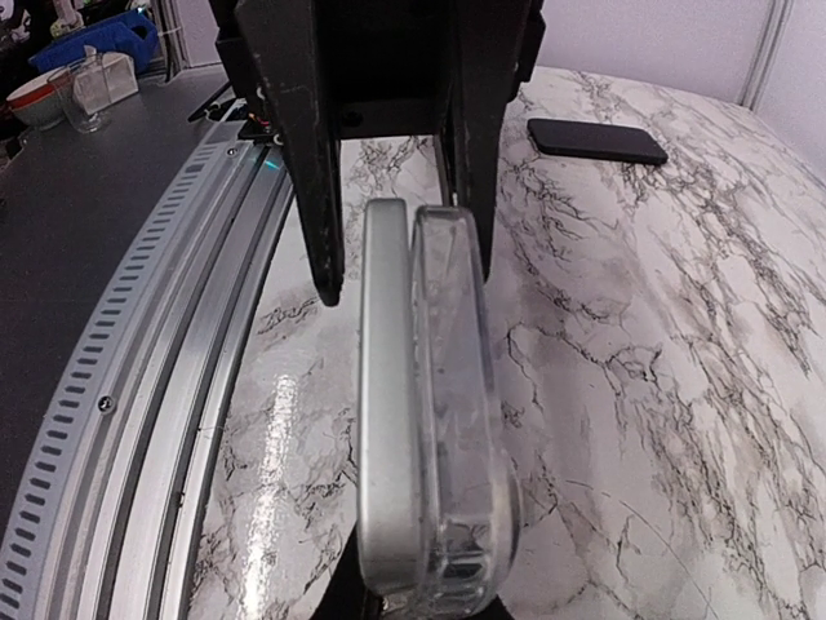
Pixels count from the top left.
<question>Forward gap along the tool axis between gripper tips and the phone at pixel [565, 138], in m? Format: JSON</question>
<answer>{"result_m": 0.372}</answer>
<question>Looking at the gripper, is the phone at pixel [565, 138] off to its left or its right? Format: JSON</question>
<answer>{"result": "right"}</answer>
